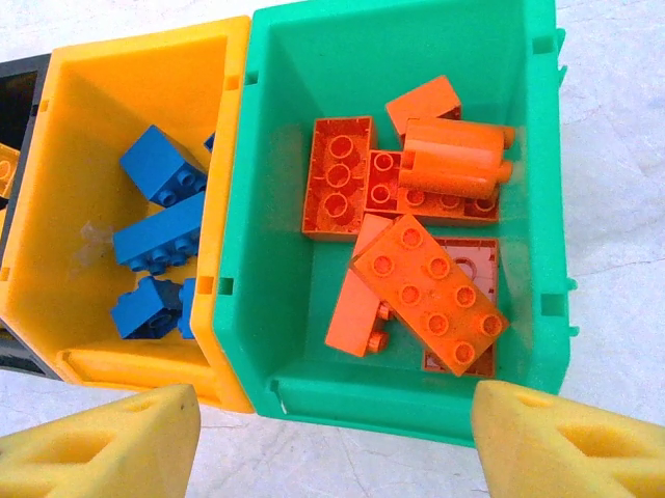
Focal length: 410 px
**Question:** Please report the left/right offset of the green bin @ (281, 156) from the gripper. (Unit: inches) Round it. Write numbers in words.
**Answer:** left by one inch

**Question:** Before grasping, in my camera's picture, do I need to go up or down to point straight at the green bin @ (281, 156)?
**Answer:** up

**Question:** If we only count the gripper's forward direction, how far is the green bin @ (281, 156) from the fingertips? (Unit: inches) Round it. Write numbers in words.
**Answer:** five inches

